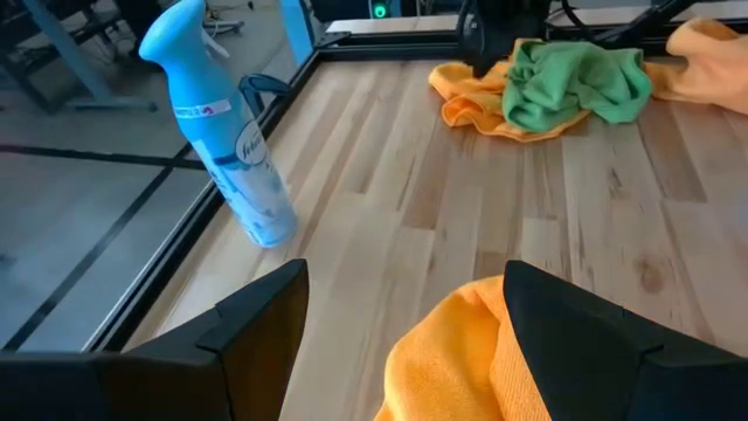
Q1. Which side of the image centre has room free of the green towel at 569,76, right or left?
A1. left

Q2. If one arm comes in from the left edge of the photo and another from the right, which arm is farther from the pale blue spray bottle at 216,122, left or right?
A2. right

